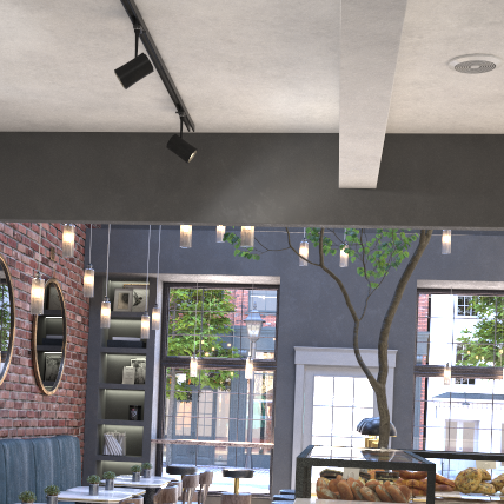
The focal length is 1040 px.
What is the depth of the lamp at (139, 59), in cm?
411.6
